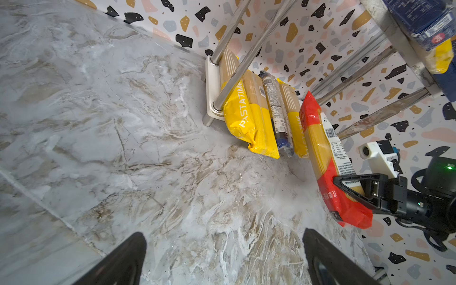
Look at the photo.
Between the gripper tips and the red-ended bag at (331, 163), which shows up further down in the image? The gripper tips are further down in the image.
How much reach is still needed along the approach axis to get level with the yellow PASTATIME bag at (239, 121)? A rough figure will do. Roughly 25 cm.
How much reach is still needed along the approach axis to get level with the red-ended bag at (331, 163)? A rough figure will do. Roughly 23 cm.
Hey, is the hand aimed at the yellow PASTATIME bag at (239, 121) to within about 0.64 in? No.
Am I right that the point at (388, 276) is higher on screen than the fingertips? No.
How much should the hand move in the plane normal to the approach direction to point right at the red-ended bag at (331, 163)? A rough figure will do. It's 23 cm to the right and 9 cm down in the gripper's frame.
